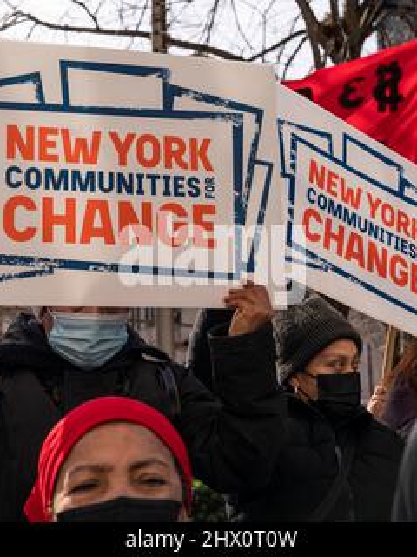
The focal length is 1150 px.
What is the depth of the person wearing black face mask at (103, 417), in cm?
233.2
